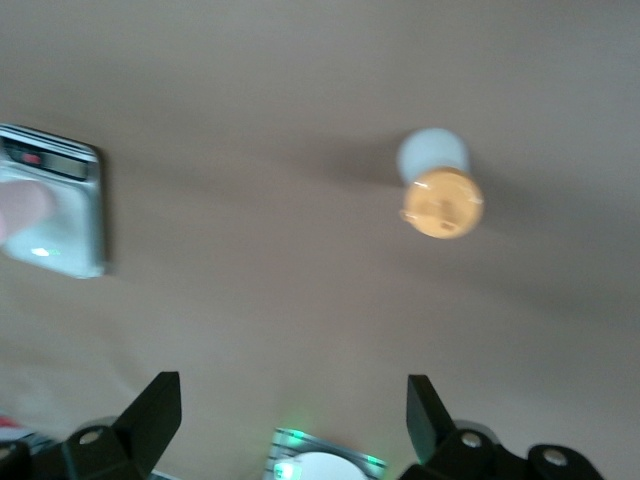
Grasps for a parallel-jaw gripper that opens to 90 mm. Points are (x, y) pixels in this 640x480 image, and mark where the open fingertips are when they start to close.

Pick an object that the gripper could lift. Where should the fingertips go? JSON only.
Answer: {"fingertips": [[394, 205], [485, 181]]}

